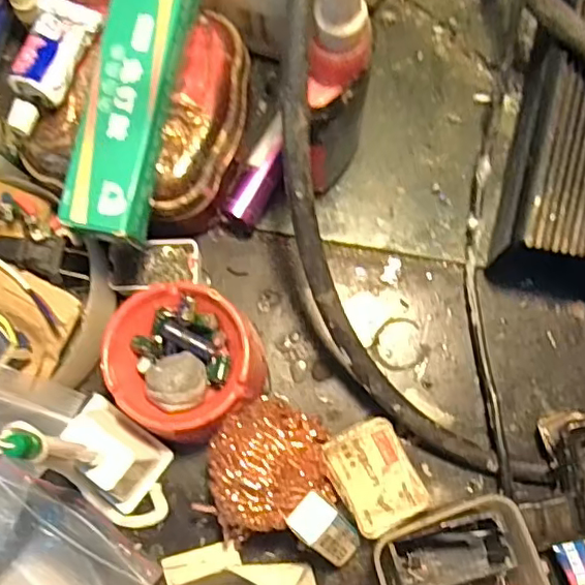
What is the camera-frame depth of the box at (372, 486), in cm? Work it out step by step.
Edge pixels: (346, 429), (401, 524)
Real span across the line of sight ≈ 6.0 cm
Span in the image = √((401 - 346)² + (524 - 429)²) = 110 px
Focal length ≈ 600 px
Depth = focal length · real span / span in the image = 600 · 6.0 / 110 = 32.7 cm
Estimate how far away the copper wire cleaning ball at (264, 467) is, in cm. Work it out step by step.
Edge pixels: (270, 396), (270, 533)
Real span across the line of sight ≈ 7.3 cm
Span in the image = 533 - 396 = 137 px
Depth = focal length · real span / span in the image = 600 · 7.3 / 137 = 32.0 cm
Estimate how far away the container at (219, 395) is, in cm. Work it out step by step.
Edge pixels: (99, 364), (267, 364)
Real span across the line of sight ≈ 9.3 cm
Span in the image = 267 - 99 = 168 px
Depth = focal length · real span / span in the image = 600 · 9.3 / 168 = 33.2 cm
